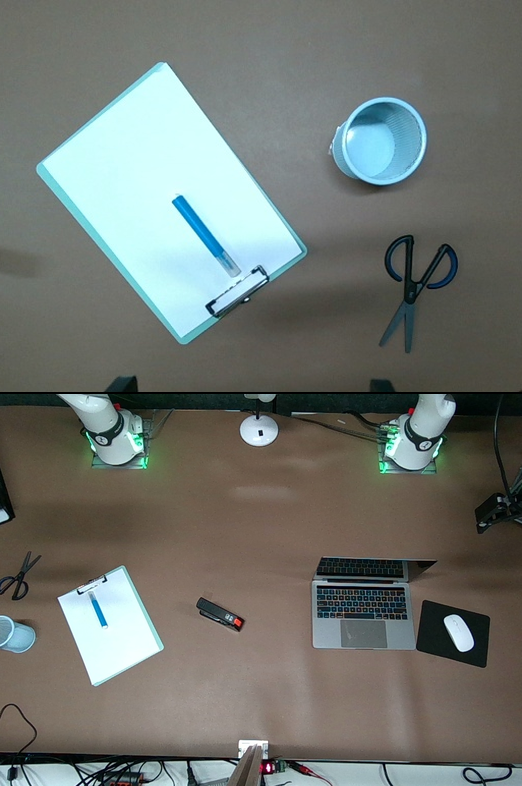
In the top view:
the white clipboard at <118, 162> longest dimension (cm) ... 30.9
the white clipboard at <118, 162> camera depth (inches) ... 20.1
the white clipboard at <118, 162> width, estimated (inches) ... 8.6
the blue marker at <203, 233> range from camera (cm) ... 51.2
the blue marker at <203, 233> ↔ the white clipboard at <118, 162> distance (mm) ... 146
